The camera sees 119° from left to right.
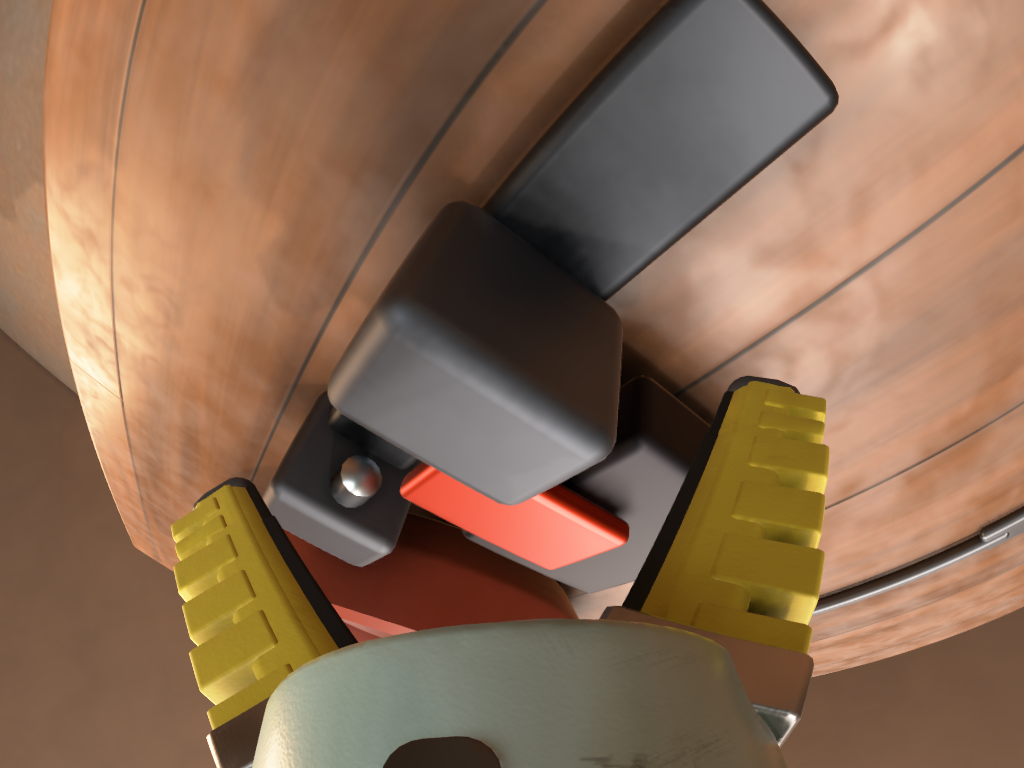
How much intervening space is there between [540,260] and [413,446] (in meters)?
0.06

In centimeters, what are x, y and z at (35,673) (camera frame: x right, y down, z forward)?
(-244.9, 148.8, 136.4)

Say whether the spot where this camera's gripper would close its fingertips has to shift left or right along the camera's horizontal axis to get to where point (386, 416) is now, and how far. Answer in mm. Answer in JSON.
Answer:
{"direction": "left", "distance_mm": 27}

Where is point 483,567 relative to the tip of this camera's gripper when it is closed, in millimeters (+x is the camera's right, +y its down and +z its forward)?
(-14, 95, 189)

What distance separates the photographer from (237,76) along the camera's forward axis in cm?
13.7

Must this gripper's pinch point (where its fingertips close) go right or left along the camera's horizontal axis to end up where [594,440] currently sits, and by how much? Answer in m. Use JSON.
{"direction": "right", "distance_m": 0.025}

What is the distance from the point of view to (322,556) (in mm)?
282

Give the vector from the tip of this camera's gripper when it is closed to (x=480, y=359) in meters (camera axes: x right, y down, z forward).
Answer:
(-0.002, -0.029, -0.008)

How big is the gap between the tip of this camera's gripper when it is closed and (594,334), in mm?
52

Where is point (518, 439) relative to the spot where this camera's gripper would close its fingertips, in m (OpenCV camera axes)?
(0.006, -0.010, 0.004)

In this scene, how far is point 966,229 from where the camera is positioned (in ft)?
0.39

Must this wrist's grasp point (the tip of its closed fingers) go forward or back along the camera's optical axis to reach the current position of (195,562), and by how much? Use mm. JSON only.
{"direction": "back", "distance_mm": 36}

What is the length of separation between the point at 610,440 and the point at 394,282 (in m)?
0.06

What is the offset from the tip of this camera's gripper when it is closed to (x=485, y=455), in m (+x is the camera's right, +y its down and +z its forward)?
(-0.002, -0.005, 0.012)

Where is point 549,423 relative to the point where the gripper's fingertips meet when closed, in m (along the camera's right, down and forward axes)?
(0.014, -0.015, -0.001)

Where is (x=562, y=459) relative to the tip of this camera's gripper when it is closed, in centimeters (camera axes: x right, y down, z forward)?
(1.8, -0.5, 0.7)

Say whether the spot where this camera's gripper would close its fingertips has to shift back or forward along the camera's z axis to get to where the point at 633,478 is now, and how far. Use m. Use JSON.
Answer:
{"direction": "forward", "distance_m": 0.054}

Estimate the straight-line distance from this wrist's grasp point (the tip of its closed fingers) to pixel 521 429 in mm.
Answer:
15

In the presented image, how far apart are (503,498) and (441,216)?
82 mm

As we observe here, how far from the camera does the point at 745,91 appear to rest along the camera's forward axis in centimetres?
9.7
